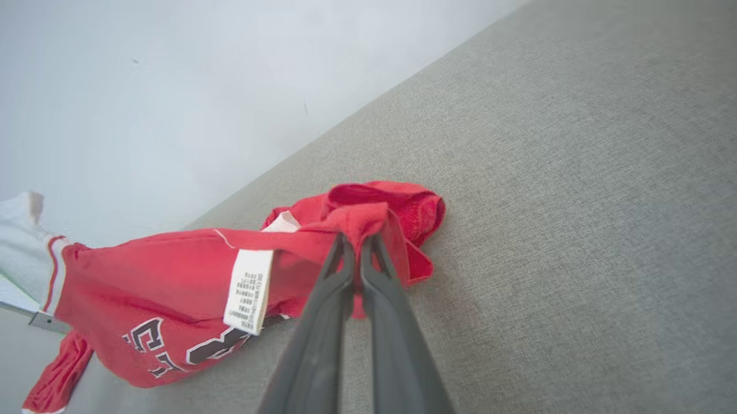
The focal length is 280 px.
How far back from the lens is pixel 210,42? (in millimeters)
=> 477 mm
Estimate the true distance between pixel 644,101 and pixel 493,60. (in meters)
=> 0.160 m
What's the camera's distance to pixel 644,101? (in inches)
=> 7.3 in
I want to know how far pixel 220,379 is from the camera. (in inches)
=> 9.6 in
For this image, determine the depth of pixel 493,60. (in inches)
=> 11.9 in
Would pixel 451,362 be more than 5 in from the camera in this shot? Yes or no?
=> yes
